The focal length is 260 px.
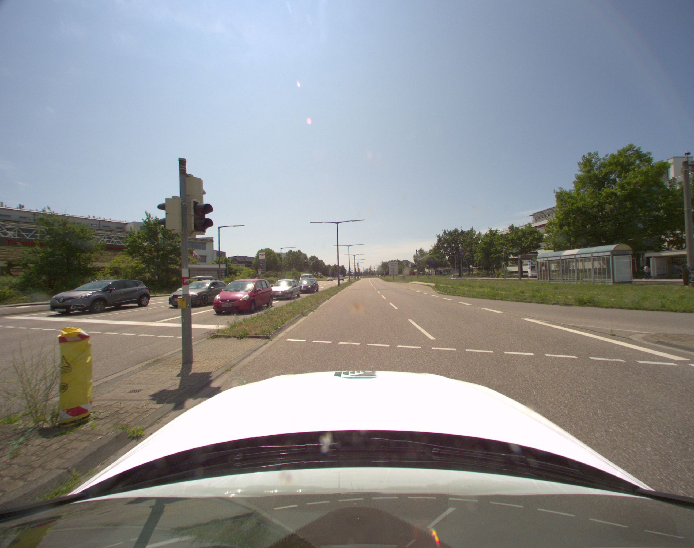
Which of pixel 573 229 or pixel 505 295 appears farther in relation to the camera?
pixel 573 229

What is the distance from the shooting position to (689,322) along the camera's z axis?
296 inches

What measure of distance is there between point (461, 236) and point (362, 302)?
59419mm

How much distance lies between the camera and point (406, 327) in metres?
7.64

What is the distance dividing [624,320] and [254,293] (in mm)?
13587

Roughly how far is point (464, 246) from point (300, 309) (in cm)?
6120

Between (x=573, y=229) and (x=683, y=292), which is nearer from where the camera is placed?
(x=683, y=292)

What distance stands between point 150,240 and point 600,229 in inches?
2078

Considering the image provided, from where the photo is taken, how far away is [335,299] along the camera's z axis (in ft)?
57.7

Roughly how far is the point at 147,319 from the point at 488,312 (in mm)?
13570

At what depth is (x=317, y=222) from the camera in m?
35.4

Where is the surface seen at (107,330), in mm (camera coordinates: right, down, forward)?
(-7428, 1746, 7898)

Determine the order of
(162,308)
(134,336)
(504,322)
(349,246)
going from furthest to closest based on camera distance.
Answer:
1. (349,246)
2. (162,308)
3. (504,322)
4. (134,336)

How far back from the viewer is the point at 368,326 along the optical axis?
7.99 meters

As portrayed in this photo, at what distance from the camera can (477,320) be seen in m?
8.68

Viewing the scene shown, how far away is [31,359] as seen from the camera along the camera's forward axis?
5069 millimetres

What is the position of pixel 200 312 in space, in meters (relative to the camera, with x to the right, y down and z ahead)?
(-6.93, 1.82, 11.90)

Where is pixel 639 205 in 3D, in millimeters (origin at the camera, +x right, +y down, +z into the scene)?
(30716, -7094, 27694)

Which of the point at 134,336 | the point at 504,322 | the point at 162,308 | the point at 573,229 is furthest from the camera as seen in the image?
the point at 573,229

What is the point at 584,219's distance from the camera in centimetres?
3139

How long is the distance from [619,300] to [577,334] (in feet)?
25.5

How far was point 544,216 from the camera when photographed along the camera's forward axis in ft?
196

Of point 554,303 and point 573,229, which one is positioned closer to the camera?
point 554,303
